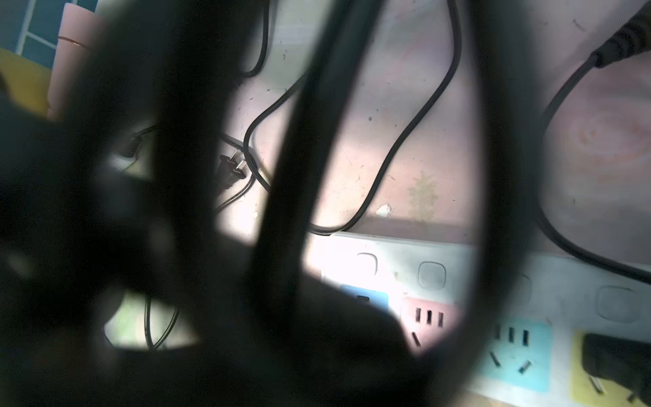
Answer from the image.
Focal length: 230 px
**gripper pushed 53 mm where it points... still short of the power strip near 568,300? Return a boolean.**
false

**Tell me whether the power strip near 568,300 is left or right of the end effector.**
right

